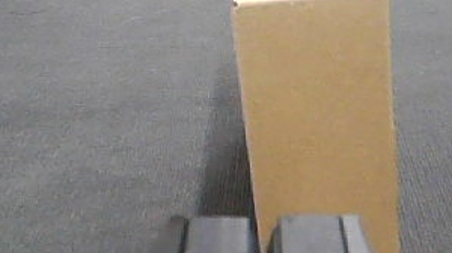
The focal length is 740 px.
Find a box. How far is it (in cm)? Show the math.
Location: (312, 3)
Endpoints: (241, 96), (391, 89)
Size in pixels = √((391 - 241)² + (96 - 89)²) = 150 px
True size ≈ 5.0 cm
Depth = focal length · true size / size in pixels = 740 · 5.0 / 150 = 24.7 cm
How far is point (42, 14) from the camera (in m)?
0.74
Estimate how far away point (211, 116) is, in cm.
50.8
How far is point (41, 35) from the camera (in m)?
0.68
